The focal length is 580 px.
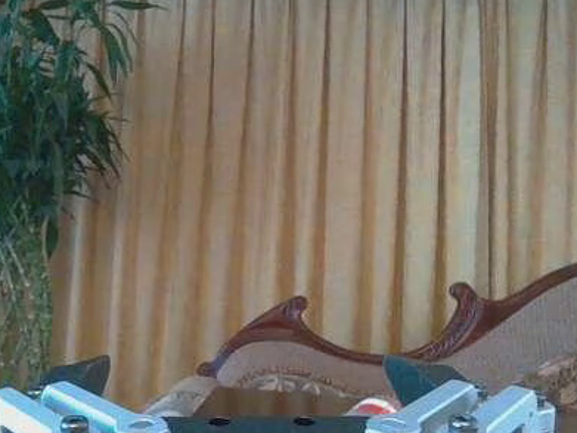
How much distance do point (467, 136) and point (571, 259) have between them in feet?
2.18

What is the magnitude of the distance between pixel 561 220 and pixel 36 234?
212.4 cm

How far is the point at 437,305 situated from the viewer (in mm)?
2514

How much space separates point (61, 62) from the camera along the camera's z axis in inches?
81.02

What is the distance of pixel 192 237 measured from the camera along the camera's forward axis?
2.60 m

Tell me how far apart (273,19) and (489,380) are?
5.753 ft

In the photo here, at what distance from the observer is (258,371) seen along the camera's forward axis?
181.2cm

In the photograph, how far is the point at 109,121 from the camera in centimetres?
262.1

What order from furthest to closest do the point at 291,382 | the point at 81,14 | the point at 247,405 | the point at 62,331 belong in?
the point at 62,331 → the point at 81,14 → the point at 291,382 → the point at 247,405

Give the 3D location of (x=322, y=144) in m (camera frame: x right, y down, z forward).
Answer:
(0.144, -0.319, 2.623)

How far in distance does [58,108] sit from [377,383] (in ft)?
4.46

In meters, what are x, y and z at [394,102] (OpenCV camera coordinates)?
(0.455, -0.494, 2.620)

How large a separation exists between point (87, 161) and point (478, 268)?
1.69 m

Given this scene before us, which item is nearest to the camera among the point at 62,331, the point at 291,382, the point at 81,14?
the point at 291,382

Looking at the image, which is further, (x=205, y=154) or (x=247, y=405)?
(x=205, y=154)

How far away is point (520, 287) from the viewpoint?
2569mm

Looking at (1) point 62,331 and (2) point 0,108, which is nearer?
(2) point 0,108

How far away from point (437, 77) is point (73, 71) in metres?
1.52

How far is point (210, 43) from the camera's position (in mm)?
2672

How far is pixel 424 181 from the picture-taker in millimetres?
2562

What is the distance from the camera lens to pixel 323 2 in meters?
2.67

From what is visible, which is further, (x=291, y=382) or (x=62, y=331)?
(x=62, y=331)

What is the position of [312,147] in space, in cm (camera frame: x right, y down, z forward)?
(9.8, -30.5, 261.0)
